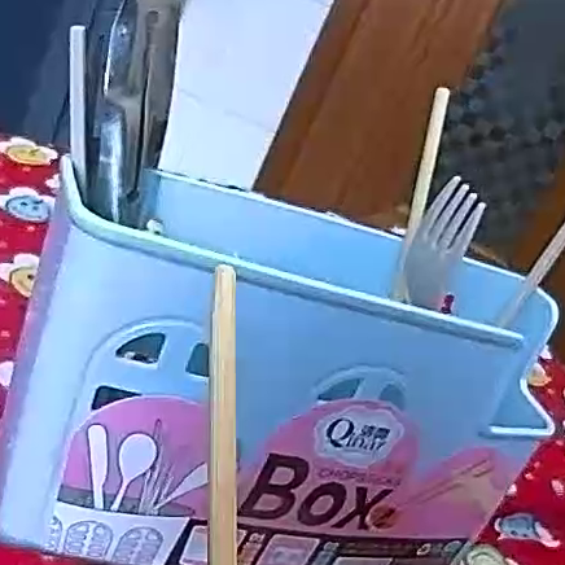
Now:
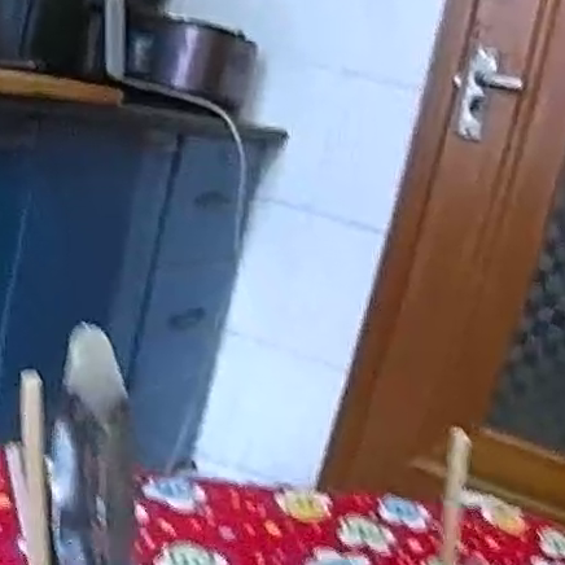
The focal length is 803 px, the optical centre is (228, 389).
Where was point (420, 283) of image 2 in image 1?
[358, 56]
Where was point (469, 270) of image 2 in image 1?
[408, 51]
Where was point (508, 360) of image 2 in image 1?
hidden
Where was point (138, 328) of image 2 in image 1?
hidden
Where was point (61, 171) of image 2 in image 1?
out of view
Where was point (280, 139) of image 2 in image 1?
out of view
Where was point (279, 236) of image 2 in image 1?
out of view
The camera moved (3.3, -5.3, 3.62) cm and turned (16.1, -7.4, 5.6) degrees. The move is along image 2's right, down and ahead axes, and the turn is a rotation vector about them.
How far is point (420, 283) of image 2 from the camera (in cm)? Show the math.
Same point in image 1: (358, 56)
Lens distortion: too large to triangulate
Depth ≈ 152.8 cm
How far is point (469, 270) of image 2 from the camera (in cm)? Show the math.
Same point in image 1: (408, 51)
Lens distortion: too large to triangulate
Depth ≈ 148.8 cm
